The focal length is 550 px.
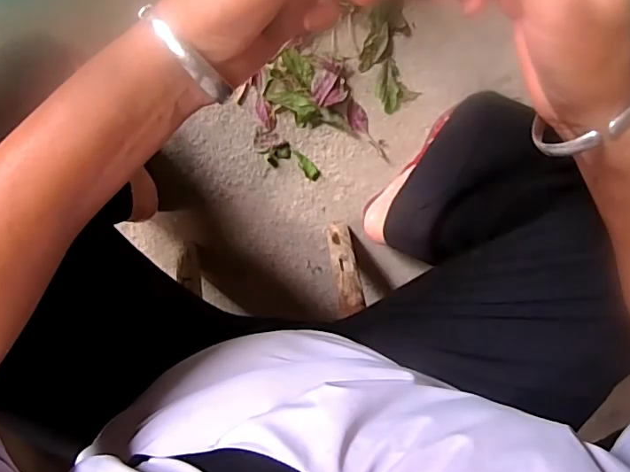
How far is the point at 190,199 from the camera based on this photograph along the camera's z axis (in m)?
0.670

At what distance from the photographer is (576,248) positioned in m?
0.372

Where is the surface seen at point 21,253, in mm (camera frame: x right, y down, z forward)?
(-130, 9, 214)

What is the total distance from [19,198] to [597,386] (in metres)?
0.403

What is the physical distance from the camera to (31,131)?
208mm

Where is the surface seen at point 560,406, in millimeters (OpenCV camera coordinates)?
(189, 140, 386)

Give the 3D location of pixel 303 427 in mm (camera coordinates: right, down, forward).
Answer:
(-7, 86, 234)

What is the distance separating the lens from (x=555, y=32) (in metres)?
0.185

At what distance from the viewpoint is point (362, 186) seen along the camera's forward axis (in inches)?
27.26

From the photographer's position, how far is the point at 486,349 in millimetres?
387

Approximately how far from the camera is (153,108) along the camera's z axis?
22.8 cm

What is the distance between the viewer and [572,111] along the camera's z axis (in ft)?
0.695

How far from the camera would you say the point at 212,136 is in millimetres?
638
